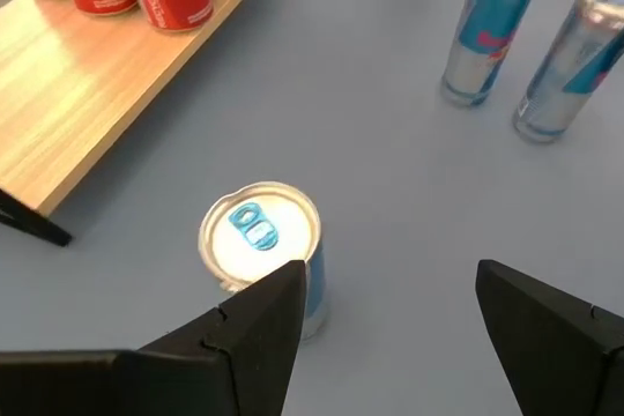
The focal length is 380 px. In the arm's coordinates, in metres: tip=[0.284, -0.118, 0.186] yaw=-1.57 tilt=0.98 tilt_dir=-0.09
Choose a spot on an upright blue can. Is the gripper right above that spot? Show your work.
Upright blue can: at (261, 236)
Where the gripper would land: (337, 389)
Gap right in the picture ≈ -0.045 m
Gap up in the picture ≈ 0.033 m
Picture right, in the arm's axes = (cos(yaw), sin(yaw)) = (cos(-1.57), sin(-1.57)) = (0.001, -1.000)
Picture up, in the arm's axes = (-sin(yaw), cos(yaw)) = (1.000, 0.001)
Move = gap right × picture right + gap up × picture up = -0.045 × (0.001, -1.000) + 0.033 × (1.000, 0.001) = (0.033, 0.045) m
Target = tip + move = (0.284, -0.118) + (0.033, 0.045) = (0.317, -0.073) m
Distance to move = √(0.033² + 0.045²) = 0.056 m
Lined up (within 0.02 m)? 0.056 ≥ 0.02, so no
